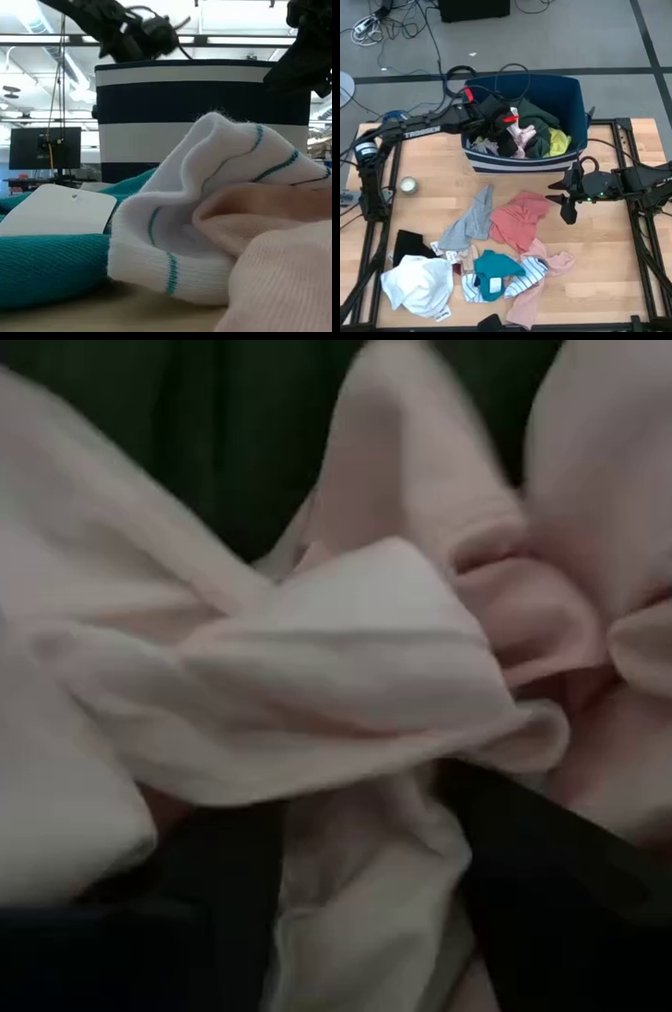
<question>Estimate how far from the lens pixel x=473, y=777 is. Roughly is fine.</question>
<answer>4 inches.</answer>
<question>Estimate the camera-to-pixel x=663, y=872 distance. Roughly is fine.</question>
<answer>3 inches.</answer>
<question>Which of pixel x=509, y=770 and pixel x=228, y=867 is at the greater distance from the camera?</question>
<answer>Pixel x=509, y=770.</answer>
